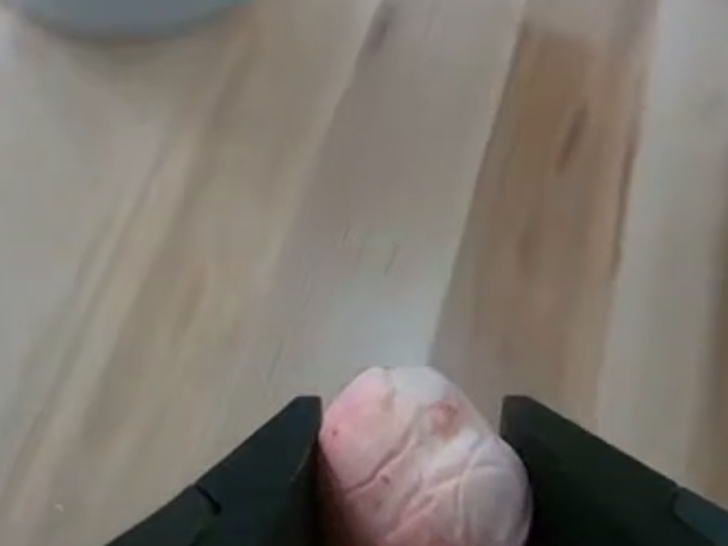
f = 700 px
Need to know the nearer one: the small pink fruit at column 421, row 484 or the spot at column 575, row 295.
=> The small pink fruit at column 421, row 484 sits closer.
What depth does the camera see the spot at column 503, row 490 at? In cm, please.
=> That's 8.5 cm.
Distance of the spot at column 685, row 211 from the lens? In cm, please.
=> Approximately 20.6 cm.
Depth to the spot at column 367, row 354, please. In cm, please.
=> Around 17.1 cm.
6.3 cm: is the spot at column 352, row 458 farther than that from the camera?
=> Yes.
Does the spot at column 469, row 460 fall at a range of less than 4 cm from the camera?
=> No.
